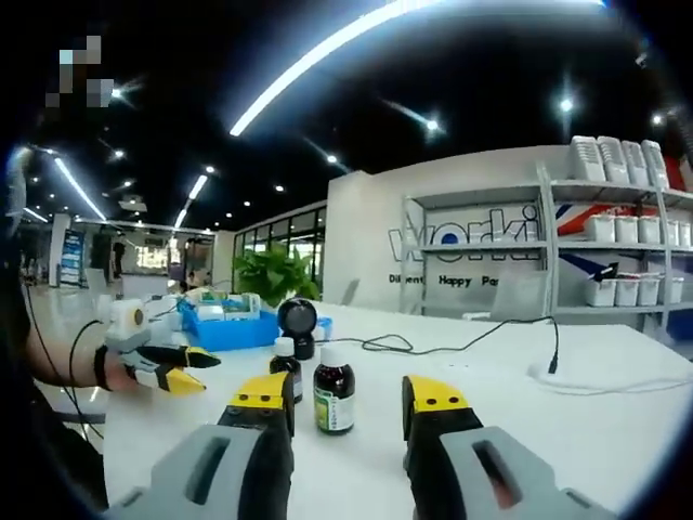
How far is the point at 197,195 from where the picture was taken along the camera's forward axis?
4.252 metres

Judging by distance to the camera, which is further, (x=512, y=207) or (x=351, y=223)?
(x=351, y=223)

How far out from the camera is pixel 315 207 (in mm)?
4747

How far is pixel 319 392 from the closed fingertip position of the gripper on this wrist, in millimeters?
134

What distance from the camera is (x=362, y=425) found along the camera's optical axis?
24.6 cm

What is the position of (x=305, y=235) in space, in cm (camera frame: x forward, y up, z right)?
(488.4, 69.1, -108.5)

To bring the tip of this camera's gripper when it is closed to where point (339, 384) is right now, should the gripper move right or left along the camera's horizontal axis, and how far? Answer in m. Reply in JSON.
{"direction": "left", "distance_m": 0.029}

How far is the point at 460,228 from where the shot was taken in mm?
2500

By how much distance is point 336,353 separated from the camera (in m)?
0.230

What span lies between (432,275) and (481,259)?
644 millimetres

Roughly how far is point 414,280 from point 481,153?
6.127 feet

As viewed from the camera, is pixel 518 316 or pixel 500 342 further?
pixel 518 316

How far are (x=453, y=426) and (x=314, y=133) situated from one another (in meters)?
3.225

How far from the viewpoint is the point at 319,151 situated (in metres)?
3.053

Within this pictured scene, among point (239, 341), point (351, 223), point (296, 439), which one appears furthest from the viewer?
point (351, 223)

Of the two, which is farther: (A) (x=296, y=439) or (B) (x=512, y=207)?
(B) (x=512, y=207)

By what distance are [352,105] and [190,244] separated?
19.389 feet

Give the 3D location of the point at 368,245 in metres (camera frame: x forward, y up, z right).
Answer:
(3.332, 0.320, 0.189)

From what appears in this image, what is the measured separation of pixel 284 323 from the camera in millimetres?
480

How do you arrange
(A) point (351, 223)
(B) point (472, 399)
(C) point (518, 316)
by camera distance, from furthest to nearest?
(A) point (351, 223) > (C) point (518, 316) > (B) point (472, 399)

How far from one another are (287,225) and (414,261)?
11.776 feet

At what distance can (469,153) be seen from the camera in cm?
256.4

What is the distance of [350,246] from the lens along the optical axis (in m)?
3.390

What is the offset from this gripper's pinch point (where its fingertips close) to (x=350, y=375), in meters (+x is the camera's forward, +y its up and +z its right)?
(0.104, -0.063, -0.017)

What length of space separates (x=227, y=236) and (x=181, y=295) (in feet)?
21.770

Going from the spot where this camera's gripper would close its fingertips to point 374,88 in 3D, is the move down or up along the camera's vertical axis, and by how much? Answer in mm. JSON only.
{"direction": "up", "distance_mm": 1870}

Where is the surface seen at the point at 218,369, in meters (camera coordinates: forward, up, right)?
(0.358, -0.201, -0.269)
